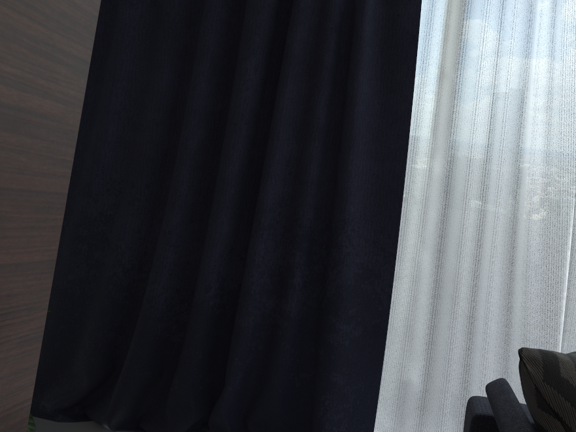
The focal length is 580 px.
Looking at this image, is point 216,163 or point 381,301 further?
point 216,163

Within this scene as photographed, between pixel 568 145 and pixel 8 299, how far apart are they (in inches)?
73.2

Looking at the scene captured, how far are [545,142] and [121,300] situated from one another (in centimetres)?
173

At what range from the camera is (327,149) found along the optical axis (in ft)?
7.32

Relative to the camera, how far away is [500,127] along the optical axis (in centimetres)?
212

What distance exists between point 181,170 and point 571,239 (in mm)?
1455

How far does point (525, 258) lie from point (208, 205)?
122 cm

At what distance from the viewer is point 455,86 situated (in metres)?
2.10

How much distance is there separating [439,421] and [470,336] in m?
0.33

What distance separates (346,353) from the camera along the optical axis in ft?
7.05

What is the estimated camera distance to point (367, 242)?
7.07 feet

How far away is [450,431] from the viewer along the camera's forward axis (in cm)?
214

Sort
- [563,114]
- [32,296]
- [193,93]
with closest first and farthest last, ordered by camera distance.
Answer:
1. [32,296]
2. [563,114]
3. [193,93]

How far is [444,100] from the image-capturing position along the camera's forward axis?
2158mm

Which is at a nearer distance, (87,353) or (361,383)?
(361,383)

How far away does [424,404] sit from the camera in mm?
2143

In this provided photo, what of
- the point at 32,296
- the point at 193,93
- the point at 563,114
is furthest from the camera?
the point at 193,93

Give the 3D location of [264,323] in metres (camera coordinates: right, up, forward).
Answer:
(-0.09, -0.40, 2.25)

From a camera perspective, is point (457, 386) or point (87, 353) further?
point (87, 353)

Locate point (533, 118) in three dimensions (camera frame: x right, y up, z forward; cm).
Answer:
(91, 36, 210)

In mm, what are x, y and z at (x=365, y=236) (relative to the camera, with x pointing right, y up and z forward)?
(288, -76, 2153)

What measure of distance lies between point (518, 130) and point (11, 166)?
67.3 inches

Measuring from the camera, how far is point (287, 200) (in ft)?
7.30
